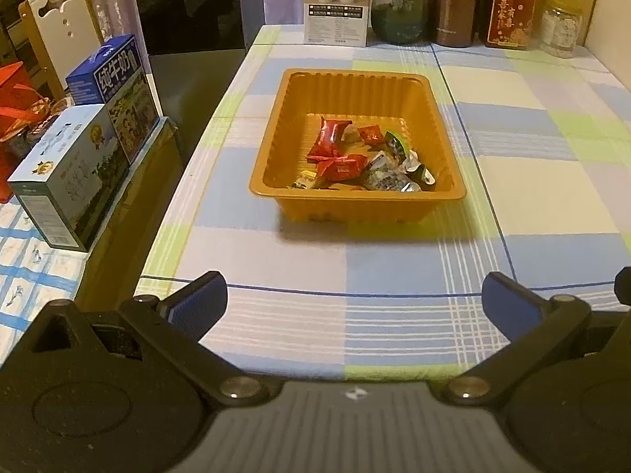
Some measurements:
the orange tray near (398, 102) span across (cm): 21.3
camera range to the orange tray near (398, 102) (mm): 586
